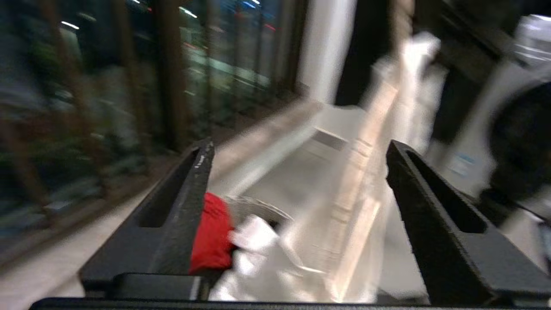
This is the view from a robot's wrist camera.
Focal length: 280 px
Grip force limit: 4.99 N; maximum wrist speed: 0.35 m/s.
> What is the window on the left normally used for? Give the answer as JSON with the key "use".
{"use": "letting in light and seeing outside"}
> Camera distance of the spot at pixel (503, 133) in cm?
roughly 120.5 centimeters
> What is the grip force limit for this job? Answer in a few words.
4.99 N
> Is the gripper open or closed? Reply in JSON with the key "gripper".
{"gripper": "open"}
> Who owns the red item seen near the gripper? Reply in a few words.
Can't tell from the photo.
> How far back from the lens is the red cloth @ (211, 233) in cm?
roughly 61.3 centimeters
